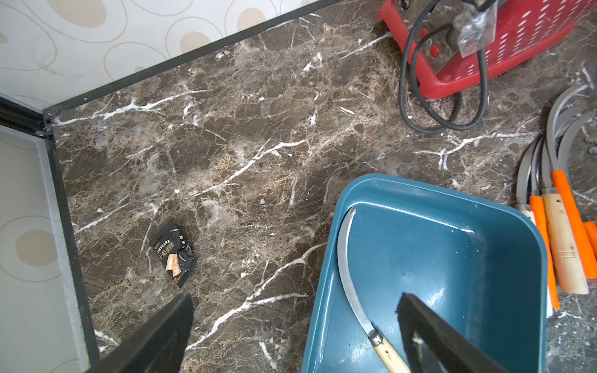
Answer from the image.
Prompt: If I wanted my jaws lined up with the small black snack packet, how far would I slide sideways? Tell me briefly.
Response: Around 18.1 cm left.

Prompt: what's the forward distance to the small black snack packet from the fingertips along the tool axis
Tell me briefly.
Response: Looks like 17.0 cm.

